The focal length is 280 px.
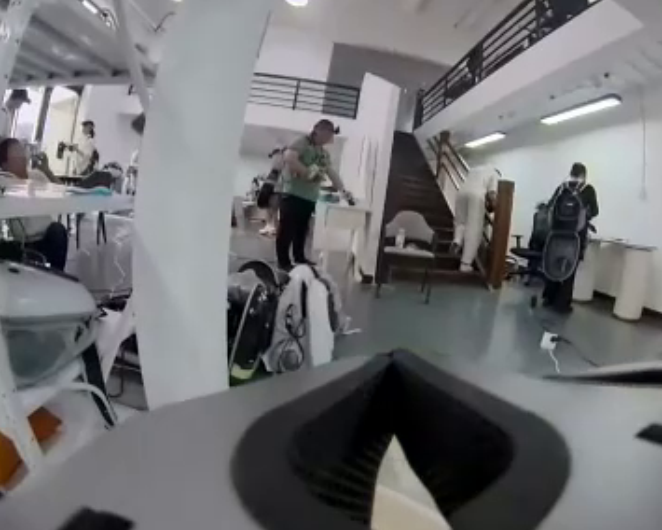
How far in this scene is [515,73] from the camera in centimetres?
218.7

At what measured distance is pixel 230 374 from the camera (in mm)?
1045

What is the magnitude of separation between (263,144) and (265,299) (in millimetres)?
5481

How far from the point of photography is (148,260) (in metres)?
0.698

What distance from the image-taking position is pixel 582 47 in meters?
1.294

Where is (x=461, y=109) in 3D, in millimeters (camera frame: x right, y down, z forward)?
(1864, -2239, 3380)

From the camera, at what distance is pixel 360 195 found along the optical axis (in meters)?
2.915

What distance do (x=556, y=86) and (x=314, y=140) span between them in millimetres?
2663

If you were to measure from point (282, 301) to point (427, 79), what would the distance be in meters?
6.329

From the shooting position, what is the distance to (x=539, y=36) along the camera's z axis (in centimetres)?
186.8

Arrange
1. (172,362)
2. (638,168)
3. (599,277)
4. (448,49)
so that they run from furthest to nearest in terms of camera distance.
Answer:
(448,49) > (599,277) > (638,168) > (172,362)

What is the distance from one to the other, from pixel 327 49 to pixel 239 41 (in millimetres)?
5827

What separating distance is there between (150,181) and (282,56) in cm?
594.6

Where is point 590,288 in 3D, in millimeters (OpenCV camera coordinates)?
(2686, 364, 2258)

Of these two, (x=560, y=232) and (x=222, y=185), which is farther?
(x=560, y=232)

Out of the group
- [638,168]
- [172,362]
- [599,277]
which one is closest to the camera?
[172,362]

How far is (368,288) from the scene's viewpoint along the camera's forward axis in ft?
8.250

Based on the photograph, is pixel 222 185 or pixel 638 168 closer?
pixel 222 185

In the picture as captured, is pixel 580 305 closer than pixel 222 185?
No

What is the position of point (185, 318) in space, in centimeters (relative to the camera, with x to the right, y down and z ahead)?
(-39.7, 15.2, 75.5)

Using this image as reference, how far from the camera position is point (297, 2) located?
12.891 ft

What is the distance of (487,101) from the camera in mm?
2771

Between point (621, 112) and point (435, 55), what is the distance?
4.514m
